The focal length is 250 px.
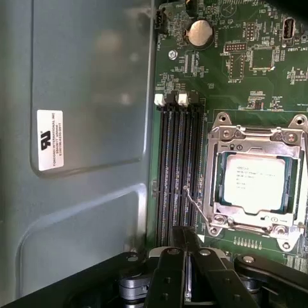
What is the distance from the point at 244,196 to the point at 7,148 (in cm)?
15.8

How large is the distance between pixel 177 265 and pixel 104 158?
95mm

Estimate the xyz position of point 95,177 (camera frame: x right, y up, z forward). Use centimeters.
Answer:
(-3.8, -1.6, 16.6)

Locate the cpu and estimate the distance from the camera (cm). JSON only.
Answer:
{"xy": [254, 183], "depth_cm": 18.6}

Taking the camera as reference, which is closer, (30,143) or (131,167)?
(30,143)

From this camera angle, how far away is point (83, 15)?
143 millimetres

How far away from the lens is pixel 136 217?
23.0 cm

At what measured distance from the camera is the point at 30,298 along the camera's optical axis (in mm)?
80

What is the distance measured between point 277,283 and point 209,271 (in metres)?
0.026

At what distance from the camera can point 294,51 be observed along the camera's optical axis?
176 mm

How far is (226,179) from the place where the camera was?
0.639 ft

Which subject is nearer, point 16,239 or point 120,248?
point 16,239

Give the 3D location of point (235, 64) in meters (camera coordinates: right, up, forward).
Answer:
(0.063, 0.070, 0.193)

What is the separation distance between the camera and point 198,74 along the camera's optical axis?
0.206m

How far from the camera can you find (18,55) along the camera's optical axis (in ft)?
0.361

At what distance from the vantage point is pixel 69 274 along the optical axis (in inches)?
6.18

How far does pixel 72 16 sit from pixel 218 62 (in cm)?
11.3

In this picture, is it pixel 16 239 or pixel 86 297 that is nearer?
pixel 86 297
